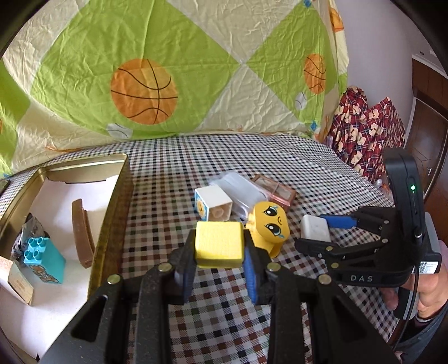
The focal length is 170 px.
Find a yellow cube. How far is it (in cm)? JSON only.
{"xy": [219, 243], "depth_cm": 10.0}
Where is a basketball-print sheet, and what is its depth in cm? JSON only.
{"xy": [139, 69], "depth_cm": 26.5}
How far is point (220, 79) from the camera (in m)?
0.353
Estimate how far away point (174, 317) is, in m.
0.110
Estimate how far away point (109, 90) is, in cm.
26.1
